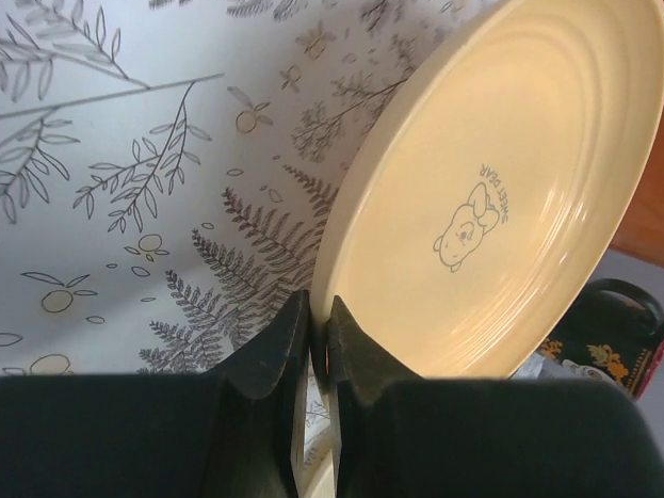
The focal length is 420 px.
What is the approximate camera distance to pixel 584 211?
0.223 metres

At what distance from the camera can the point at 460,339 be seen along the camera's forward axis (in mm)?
227

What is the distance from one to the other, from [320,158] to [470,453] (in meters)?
0.164

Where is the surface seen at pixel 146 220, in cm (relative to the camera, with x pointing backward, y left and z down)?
(-14.1, 6.3, -1.0)

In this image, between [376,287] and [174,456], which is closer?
[174,456]

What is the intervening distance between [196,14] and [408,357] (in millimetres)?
168

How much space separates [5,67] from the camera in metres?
0.103

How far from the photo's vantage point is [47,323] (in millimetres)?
130

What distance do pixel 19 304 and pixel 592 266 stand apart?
0.263 m

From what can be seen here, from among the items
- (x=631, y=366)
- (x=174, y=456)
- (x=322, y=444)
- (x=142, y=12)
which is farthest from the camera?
(x=631, y=366)

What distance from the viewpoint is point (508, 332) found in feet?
0.784

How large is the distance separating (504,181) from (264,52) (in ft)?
0.371

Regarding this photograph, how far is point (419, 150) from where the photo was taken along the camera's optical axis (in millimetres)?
142

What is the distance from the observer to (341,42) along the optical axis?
0.171 meters

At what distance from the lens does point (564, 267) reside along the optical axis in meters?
0.235

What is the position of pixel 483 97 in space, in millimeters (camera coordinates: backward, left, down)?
(-148, -53, -53)

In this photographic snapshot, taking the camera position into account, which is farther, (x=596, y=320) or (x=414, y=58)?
(x=596, y=320)

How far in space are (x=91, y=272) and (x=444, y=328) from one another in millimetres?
164

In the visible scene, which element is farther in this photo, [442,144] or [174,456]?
[442,144]

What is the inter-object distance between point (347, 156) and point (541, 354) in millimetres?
453

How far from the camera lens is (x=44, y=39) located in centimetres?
10.6

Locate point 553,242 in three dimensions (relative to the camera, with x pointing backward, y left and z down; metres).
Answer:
(-0.229, -0.121, -0.004)

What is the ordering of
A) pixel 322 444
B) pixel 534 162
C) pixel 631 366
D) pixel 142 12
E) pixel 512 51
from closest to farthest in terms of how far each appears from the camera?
pixel 142 12, pixel 512 51, pixel 534 162, pixel 322 444, pixel 631 366
